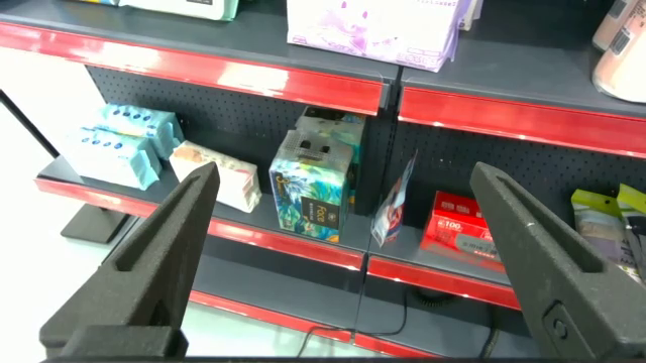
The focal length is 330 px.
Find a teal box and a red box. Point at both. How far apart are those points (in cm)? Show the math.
Teal box: at (310, 164), depth ≈ 56.8 cm
Red box: at (456, 231), depth ≈ 60.6 cm
Offset in the image plane ≈ 29.4 cm
Depth offset = 60.6 − 56.8 = 3.8 cm
Total distance = √(offset in the image plane² + depth offset²) = √(29.4² + 3.8²) = 29.6 cm
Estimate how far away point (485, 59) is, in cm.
41.5
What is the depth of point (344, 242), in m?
0.678
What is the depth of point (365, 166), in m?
0.796
